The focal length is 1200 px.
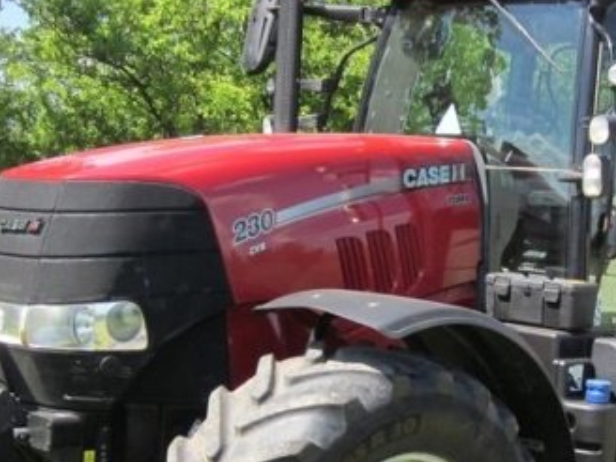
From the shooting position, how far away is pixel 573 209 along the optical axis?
3.96 metres

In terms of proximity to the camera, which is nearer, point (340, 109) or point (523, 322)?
point (523, 322)

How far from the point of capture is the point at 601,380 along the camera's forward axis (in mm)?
3778

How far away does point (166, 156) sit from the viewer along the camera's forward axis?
3.46 metres

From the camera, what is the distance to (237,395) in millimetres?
2953

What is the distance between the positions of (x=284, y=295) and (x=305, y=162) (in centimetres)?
44

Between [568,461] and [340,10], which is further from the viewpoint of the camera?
[340,10]

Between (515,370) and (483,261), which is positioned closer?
(515,370)

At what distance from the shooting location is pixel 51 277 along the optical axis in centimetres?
327

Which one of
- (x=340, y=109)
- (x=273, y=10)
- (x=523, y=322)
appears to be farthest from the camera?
(x=340, y=109)

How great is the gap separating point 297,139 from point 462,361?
0.87 metres

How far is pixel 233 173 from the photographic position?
3.39 m

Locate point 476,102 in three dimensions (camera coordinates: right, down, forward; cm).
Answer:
(60, -46, 428)

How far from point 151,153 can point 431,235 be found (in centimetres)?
93

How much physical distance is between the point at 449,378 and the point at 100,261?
3.14 feet

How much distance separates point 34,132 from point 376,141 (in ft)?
32.7

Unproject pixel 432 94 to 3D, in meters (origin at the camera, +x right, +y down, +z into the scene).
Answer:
(0.46, -0.49, 4.41)

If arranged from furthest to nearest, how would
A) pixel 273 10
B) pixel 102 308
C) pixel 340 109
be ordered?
pixel 340 109 > pixel 273 10 > pixel 102 308

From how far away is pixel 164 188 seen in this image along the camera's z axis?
327 cm

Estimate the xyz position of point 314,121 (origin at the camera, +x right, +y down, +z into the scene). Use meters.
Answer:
(0.03, -0.44, 4.89)

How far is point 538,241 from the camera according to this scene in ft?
13.3

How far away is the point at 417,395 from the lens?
9.78 feet

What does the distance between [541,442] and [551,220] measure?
0.85 m
